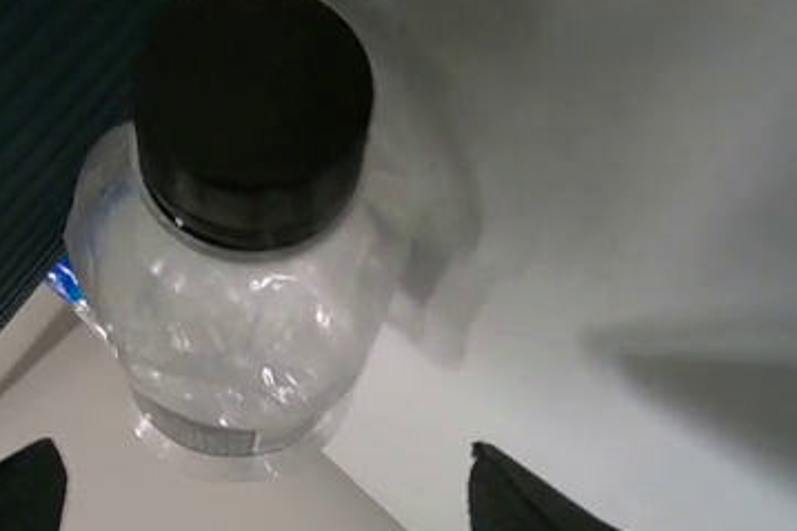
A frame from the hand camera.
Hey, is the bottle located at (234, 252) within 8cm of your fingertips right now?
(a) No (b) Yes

b

